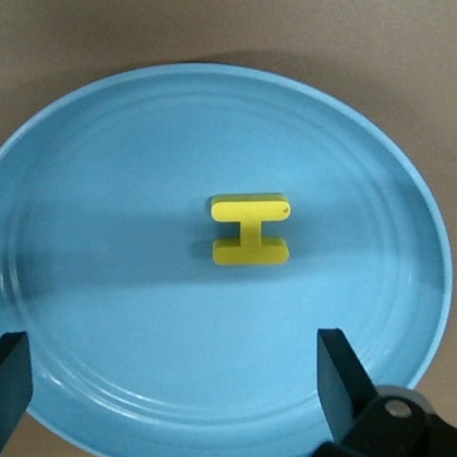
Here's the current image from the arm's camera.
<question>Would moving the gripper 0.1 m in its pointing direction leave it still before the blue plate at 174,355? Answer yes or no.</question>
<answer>No</answer>
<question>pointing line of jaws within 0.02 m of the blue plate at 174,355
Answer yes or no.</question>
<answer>No</answer>
